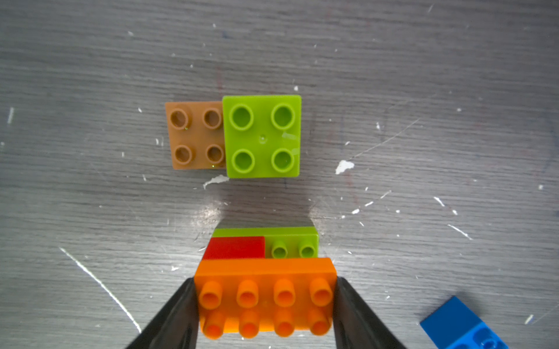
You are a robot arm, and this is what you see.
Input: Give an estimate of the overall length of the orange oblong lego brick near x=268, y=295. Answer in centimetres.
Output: 5.7
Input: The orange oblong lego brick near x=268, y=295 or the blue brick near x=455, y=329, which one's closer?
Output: orange oblong lego brick
